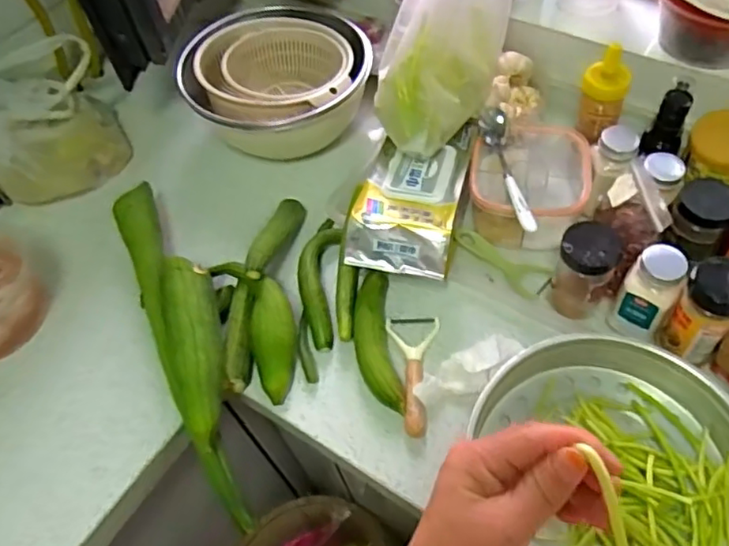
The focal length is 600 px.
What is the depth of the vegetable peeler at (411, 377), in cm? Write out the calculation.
Edges: (437, 317), (413, 437)
Physical size ~ 13.2 cm
Size in pixels = sqrt((437 - 413)**2 + (437 - 317)**2) = 122 px
Depth = focal length * physical size / size in pixels = 600 * 13.2 / 122 = 64.9 cm
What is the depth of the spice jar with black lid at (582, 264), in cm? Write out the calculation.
Edges: (598, 221), (574, 319)
Physical size ~ 10.9 cm
Size in pixels = sqrt((598 - 574)**2 + (319 - 221)**2) = 101 px
Depth = focal length * physical size / size in pixels = 600 * 10.9 / 101 = 64.8 cm
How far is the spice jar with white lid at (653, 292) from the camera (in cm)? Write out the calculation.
Edges: (673, 246), (626, 336)
Physical size ~ 10.6 cm
Size in pixels = sqrt((673 - 626)**2 + (336 - 246)**2) = 102 px
Depth = focal length * physical size / size in pixels = 600 * 10.6 / 102 = 62.4 cm
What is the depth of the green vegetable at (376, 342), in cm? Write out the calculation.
Edges: (371, 270), (392, 409)
Physical size ~ 15.7 cm
Size in pixels = sqrt((392 - 371)**2 + (409 - 270)**2) = 141 px
Depth = focal length * physical size / size in pixels = 600 * 15.7 / 141 = 66.8 cm
